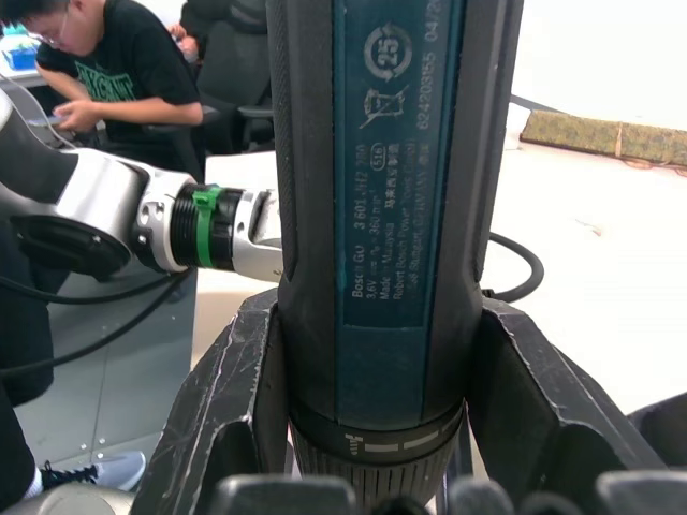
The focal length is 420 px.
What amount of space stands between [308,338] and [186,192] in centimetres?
22.0

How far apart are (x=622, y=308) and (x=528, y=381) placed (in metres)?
0.322

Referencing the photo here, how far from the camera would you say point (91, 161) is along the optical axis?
0.254 metres

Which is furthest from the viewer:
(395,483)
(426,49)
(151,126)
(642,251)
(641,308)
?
(151,126)

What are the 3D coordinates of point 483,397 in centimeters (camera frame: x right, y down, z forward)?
(2.5, 2.5, 7.5)

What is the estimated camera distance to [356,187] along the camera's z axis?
5.9 cm

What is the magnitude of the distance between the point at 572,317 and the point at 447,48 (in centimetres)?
31.4

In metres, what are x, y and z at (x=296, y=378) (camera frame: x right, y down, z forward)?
(-0.009, 0.022, 0.076)

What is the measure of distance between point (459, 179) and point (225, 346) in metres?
0.043

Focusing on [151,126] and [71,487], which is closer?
[71,487]

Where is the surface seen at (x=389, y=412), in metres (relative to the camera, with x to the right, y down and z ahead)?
(0.008, 0.027, 0.073)

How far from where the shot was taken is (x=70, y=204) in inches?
9.46

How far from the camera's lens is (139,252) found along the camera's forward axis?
26.4 centimetres

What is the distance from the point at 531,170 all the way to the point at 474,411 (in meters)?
0.565

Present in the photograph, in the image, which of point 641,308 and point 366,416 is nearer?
point 366,416

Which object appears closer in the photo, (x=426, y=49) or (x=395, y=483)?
(x=426, y=49)

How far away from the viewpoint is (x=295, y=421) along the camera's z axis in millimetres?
82

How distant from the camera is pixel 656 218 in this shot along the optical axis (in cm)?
44.6

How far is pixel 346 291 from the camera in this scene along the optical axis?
0.210 ft

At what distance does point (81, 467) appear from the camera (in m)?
1.019

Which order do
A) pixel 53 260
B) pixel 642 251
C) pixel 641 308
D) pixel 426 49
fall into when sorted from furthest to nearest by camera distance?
pixel 642 251 → pixel 641 308 → pixel 53 260 → pixel 426 49

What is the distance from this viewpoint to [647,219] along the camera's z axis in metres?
0.444
